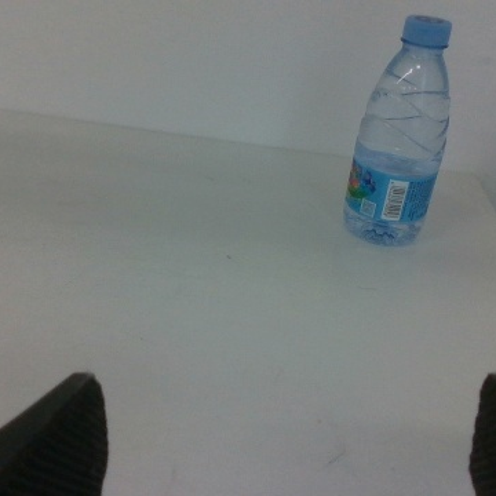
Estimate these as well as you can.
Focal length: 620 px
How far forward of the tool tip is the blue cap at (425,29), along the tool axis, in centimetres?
approx. 34.6cm

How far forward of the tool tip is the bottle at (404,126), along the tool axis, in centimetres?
approx. 34.7cm

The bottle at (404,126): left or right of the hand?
right

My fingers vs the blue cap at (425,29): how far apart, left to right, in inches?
4.0in to the right

